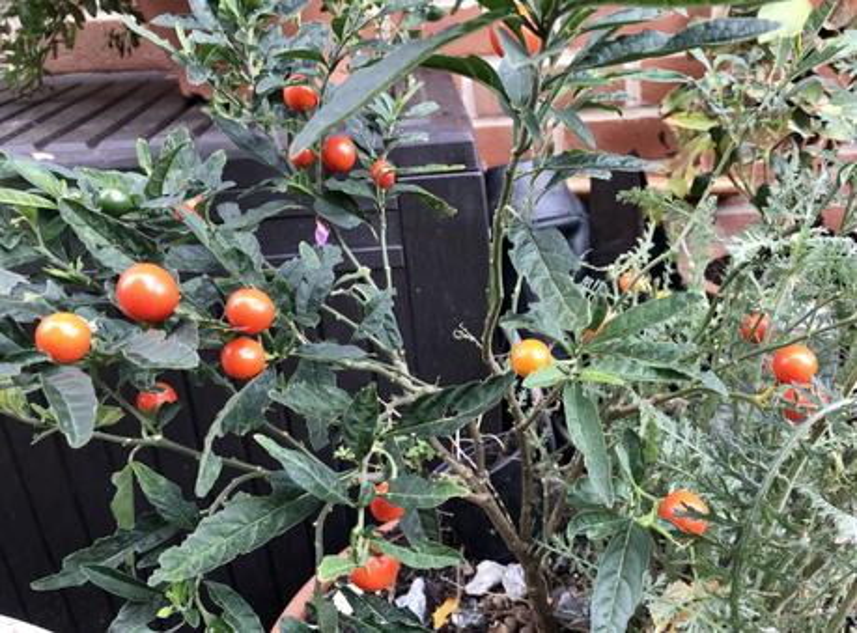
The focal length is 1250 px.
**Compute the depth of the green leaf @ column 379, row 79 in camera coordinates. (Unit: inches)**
Approximately 12.6in.

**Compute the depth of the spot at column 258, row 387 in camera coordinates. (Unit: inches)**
Approximately 17.2in.

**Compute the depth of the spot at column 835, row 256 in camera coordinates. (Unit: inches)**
Approximately 17.4in.

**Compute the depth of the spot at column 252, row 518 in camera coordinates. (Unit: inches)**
Approximately 16.3in.

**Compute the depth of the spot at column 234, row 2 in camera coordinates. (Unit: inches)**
Approximately 18.7in.

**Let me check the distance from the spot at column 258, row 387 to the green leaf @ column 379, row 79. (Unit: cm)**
Approximately 15.1cm.

